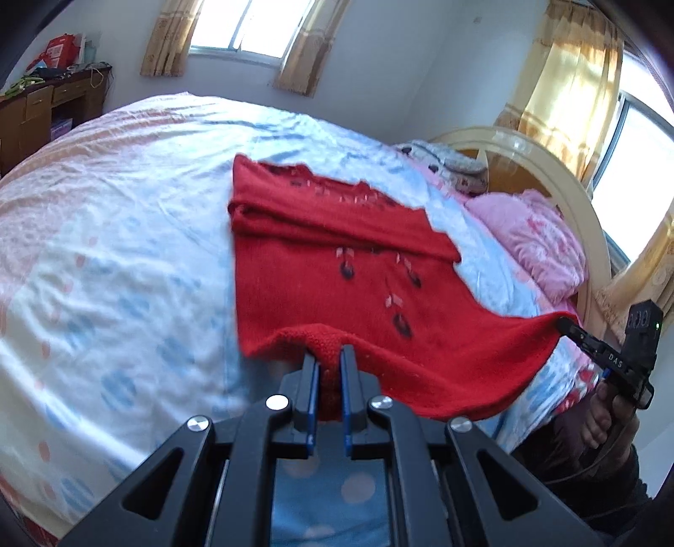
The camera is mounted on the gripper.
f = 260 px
> Now find how far the red knitted sweater at pixel 319,277 is from the bed at pixel 126,252. Measure in cm. Answer in a sentence.
That's roughly 20.2 cm.
> Now find how far the spot at 296,153 is from the spot at 237,157. Measure in cm. Answer in a sentence.
That's roughly 25.0 cm.
> Now find how far the spot at 183,163 is from the spot at 491,177. Measure in cm. Answer in a sentence.
That's roughly 155.7 cm.
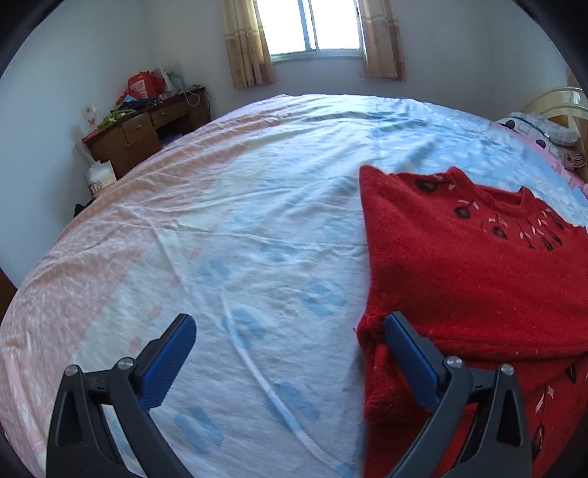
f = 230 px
> Now find how far the bed sheet at pixel 228,228 is from the spot at 194,240. Measure in cm. Answer in a sentence.
That's roughly 3.5 cm.
> Now find how far the spot at 262,316 is from the spot at 364,339. Measure in cm. Answer in a sentence.
That's roughly 6.5 cm.
> Now find how far the spot at 400,427 is from the wooden desk at pixel 143,129. Measure in cm. Answer in a sentence.
That's roughly 182.3 cm.
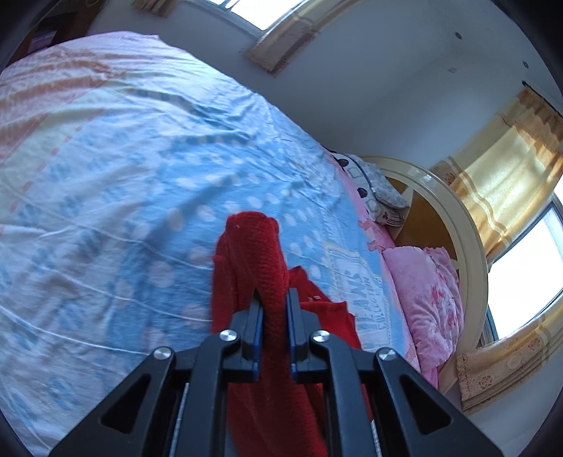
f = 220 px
> Now find how far the pink quilt at pixel 422,281 is from the cream headboard at pixel 457,225. Measure in cm. Answer in a sentence.
That's roughly 55.5 cm.
> Now find how far the spot at 449,262 is from the spot at 181,142. Measure in cm. Answer in a sentence.
That's roughly 125.2 cm.
> Now find how far the spot at 412,109 is from the spot at 267,323. Measure in cm. Answer in a sentence.
That's roughly 214.4 cm.
